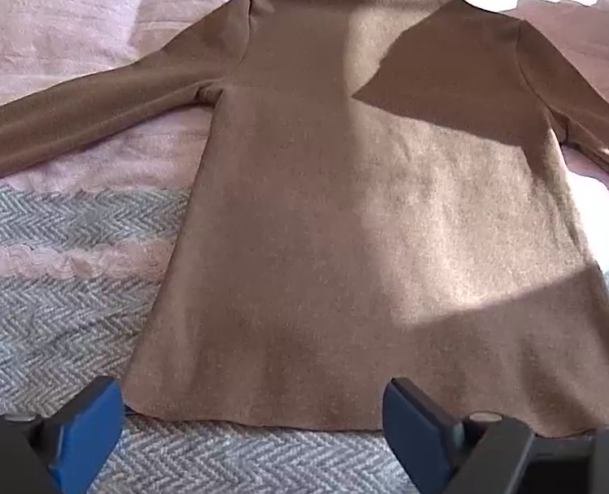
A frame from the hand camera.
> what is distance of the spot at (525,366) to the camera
About 0.398 m.
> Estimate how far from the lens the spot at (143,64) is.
It's 0.605 m away.
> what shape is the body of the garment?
a trapezoid, wider toward the hem
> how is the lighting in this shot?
bright sunlight with sharp-edged shadows
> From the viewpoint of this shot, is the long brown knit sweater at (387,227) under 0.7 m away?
yes
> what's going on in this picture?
a brown long-sleeved top is laid out flat on pink and grey fabric, with a gripper's two blue-padded jaws at the bottom edge.
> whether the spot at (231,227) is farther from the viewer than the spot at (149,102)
no
